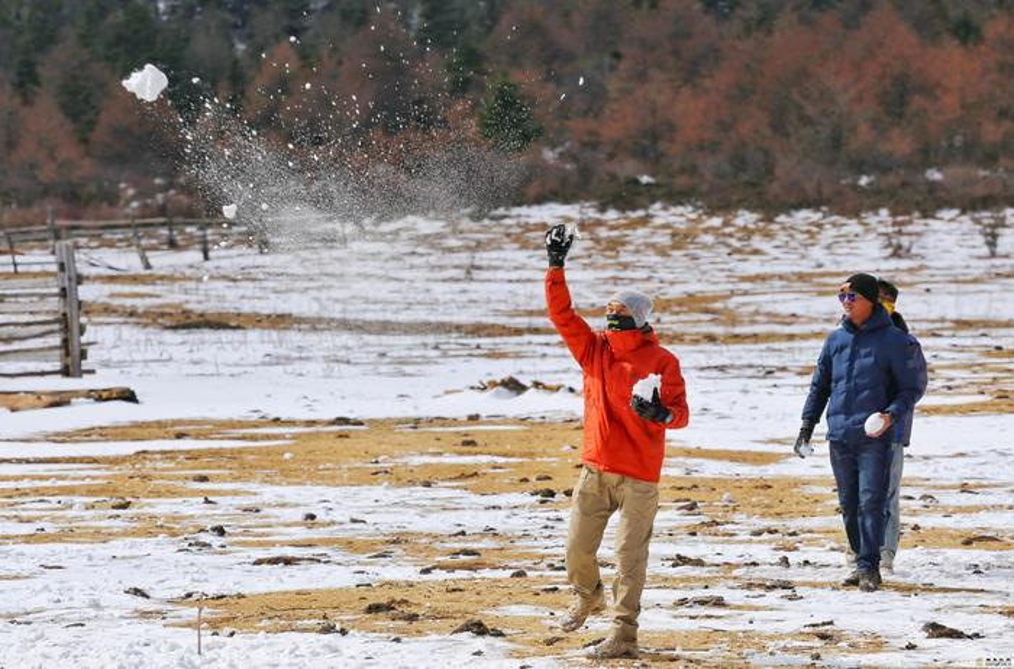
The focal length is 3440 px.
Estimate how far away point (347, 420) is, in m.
39.375
